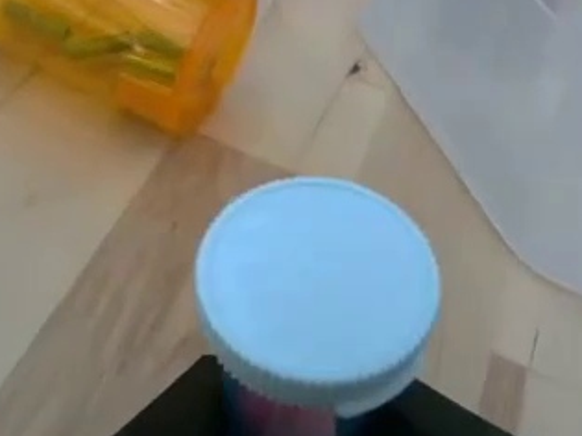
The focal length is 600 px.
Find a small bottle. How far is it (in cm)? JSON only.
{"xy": [316, 289], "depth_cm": 6.2}
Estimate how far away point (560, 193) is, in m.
0.17
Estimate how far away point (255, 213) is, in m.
0.07
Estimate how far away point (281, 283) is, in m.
0.06
